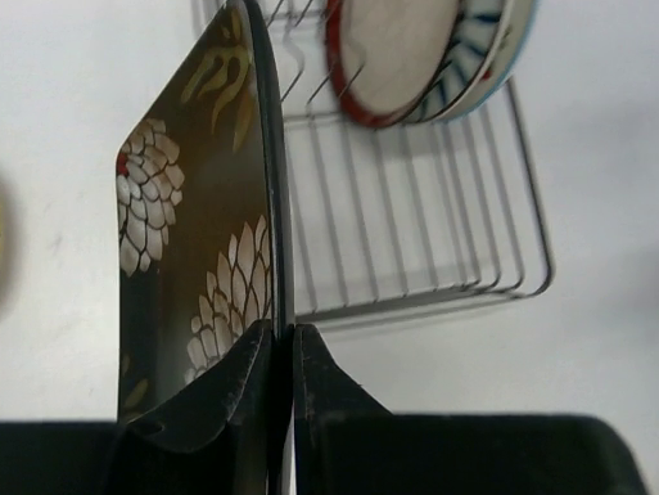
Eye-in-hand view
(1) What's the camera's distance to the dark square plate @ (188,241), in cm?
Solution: 21 cm.
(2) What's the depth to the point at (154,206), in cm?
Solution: 24 cm.
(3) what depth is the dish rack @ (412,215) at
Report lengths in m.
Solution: 0.53 m.
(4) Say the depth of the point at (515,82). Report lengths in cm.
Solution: 58 cm.
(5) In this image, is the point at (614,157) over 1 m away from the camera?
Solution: No.
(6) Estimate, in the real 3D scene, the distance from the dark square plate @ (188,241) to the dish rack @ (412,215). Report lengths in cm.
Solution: 35 cm.
